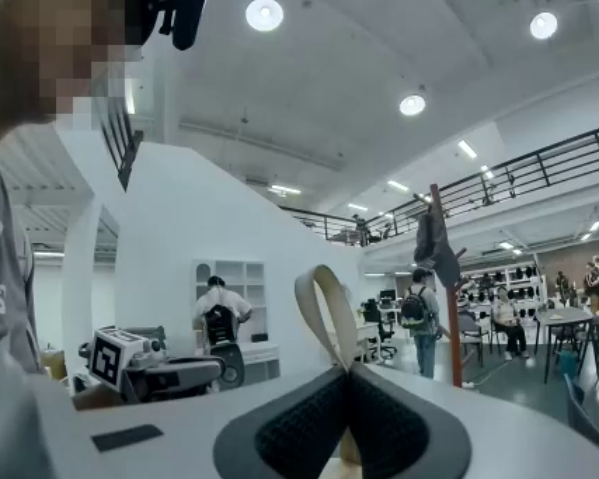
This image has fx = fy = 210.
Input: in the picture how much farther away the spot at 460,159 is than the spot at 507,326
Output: 6.8 feet
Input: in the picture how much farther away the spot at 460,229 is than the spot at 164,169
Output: 2.3 feet
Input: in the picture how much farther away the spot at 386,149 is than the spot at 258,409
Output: 16.1 feet
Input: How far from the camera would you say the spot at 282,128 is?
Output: 16.1 feet
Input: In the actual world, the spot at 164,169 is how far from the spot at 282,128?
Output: 9.7 feet
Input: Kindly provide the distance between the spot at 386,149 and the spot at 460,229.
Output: 9.1 feet
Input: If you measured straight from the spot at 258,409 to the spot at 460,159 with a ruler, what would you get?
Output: 20.0 feet
